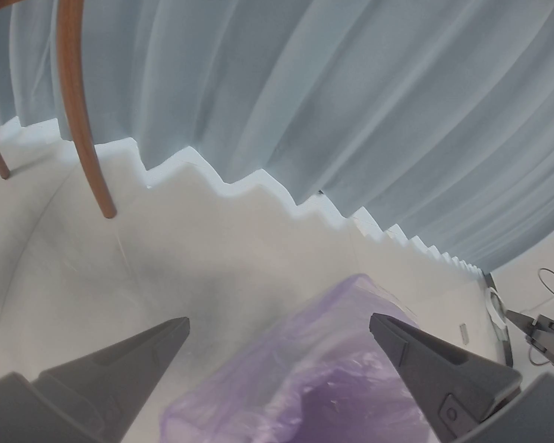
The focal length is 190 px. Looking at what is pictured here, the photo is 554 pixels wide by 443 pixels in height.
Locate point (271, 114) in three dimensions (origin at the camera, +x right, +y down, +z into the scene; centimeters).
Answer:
(-1.0, -20.6, 34.5)

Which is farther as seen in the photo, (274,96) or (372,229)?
(372,229)

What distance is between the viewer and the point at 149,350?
0.185 feet

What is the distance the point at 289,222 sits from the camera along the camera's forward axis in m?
0.513

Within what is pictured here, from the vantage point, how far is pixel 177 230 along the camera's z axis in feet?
1.186

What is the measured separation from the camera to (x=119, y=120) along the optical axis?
33.1 cm

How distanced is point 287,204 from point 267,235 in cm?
13.1

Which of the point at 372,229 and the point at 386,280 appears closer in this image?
the point at 386,280

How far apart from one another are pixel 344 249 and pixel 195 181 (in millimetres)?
454

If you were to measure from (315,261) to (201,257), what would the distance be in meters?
0.277

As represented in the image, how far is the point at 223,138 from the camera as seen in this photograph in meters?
0.394

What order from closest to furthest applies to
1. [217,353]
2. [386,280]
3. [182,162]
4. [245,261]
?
[217,353]
[245,261]
[182,162]
[386,280]

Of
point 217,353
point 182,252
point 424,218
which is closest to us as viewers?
point 217,353

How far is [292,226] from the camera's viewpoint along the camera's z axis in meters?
0.509

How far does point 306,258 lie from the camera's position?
1.557 feet

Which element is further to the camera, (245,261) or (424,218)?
(424,218)

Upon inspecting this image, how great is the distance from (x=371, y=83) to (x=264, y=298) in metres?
0.456

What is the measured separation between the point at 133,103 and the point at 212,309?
463 millimetres

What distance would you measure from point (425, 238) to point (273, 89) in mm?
969

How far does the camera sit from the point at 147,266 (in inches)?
11.76

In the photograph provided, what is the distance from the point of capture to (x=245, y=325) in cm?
32.3

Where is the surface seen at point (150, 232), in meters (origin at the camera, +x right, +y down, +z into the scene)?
(-0.243, 0.020, 0.332)

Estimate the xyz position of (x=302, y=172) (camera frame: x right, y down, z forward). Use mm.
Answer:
(61, -119, 461)
